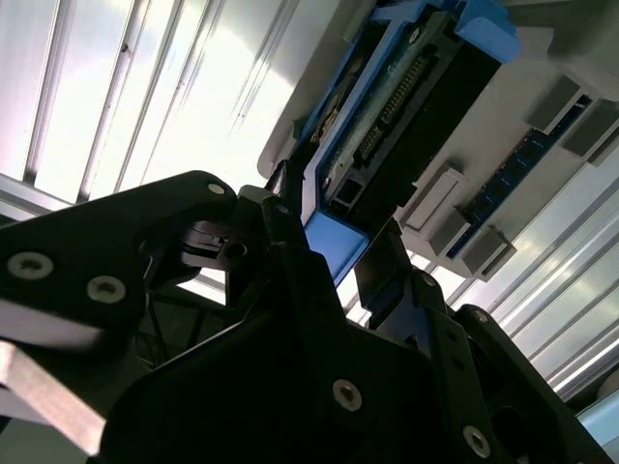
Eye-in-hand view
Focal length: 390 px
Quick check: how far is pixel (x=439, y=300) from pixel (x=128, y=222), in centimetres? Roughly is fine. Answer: A string stretched from pixel (x=439, y=300) to pixel (x=128, y=222) would measure 9 centimetres.
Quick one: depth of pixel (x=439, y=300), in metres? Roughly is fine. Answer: The estimated depth of pixel (x=439, y=300) from the camera is 0.11 metres.
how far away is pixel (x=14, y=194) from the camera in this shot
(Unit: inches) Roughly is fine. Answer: The range from the camera to pixel (x=14, y=194) is 12 inches.
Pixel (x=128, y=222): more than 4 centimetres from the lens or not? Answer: yep
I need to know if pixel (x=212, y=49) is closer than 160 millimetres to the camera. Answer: nope
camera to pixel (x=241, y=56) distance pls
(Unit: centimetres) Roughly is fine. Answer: The distance from the camera to pixel (x=241, y=56) is 25 centimetres.
